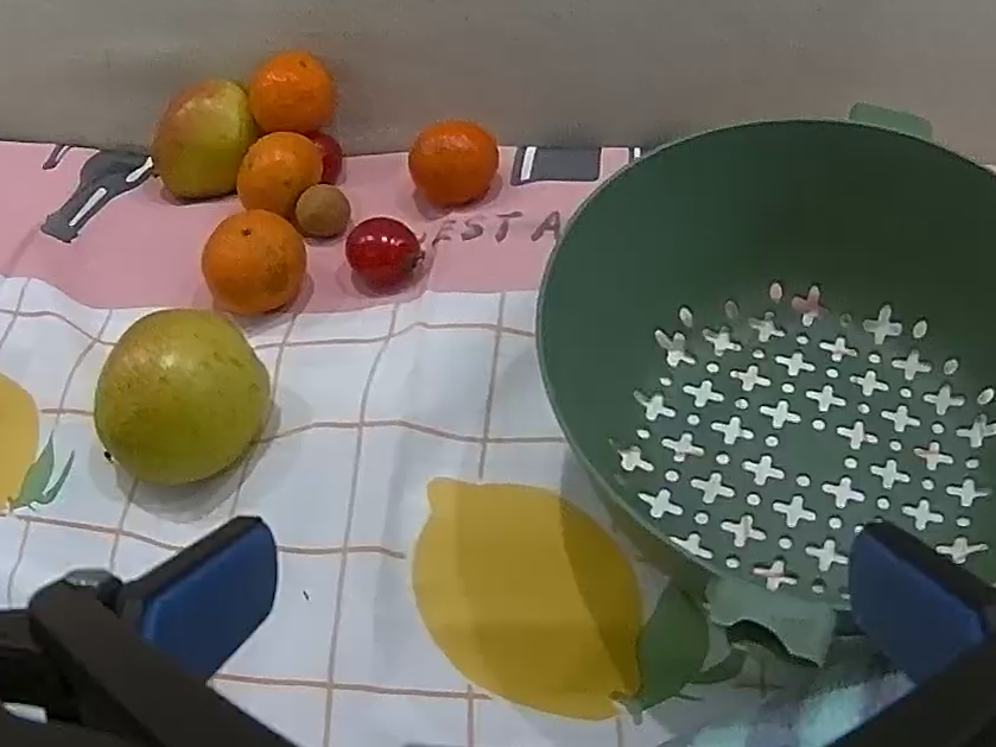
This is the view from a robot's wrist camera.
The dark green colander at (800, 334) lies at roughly 357 millimeters from the camera.
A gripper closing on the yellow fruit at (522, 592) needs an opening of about 78 millimeters.
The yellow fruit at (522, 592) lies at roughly 296 millimeters from the camera.
